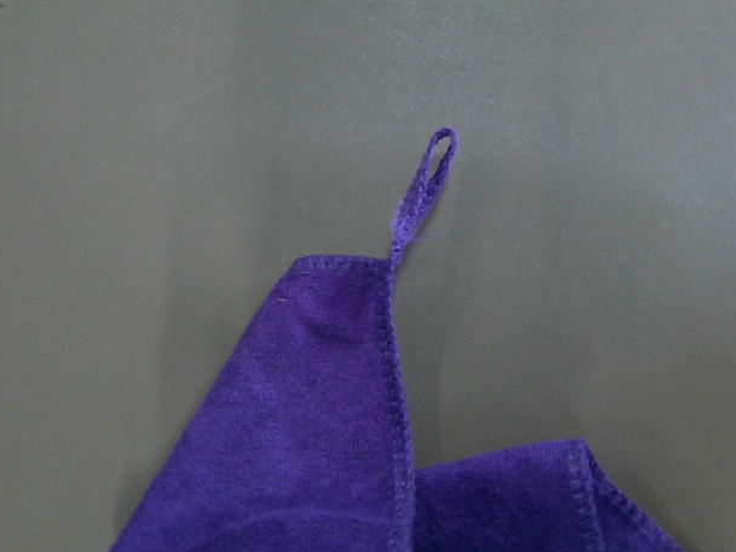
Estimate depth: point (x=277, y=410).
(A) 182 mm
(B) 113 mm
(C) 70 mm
(A) 182 mm
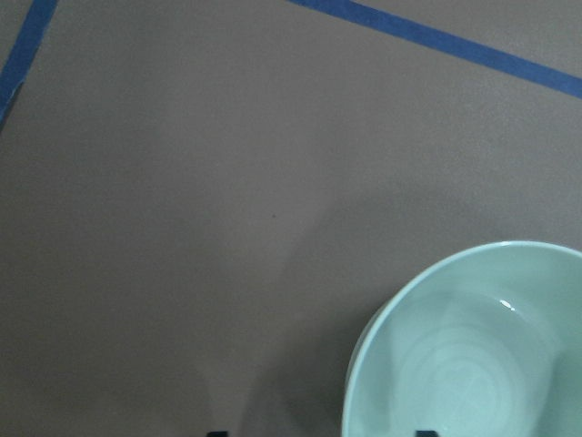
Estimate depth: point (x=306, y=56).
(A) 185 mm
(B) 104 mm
(A) 185 mm
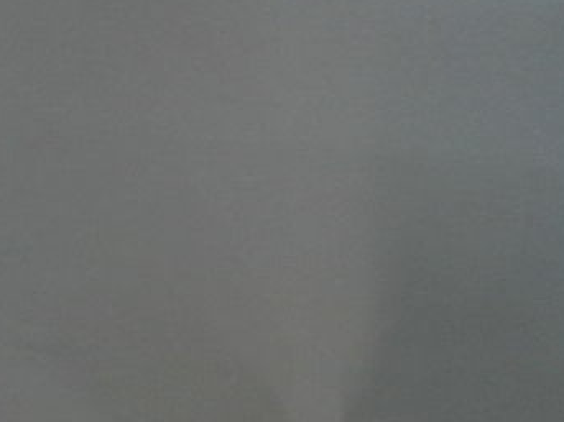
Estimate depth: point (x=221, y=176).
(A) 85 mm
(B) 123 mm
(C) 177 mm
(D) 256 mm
(D) 256 mm
